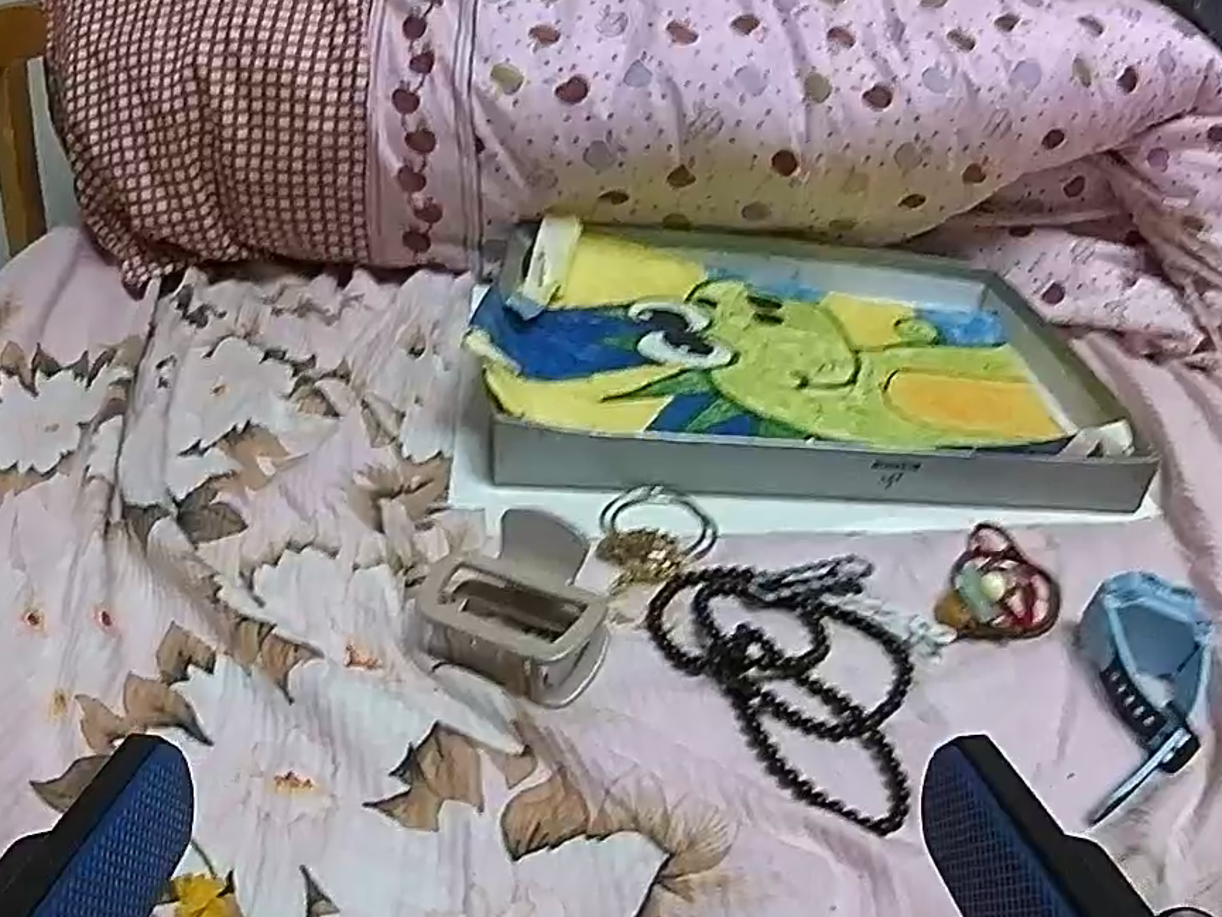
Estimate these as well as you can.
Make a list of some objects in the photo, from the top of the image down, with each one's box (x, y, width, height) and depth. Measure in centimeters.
1. yellow blue painting: [466, 226, 603, 228]; 50.3 cm
2. gray cardboard box: [489, 230, 669, 283]; 37.2 cm
3. black bead necklace: [646, 557, 269, 279]; 28.7 cm
4. blue wristwatch: [1078, 571, 137, 253]; 28.4 cm

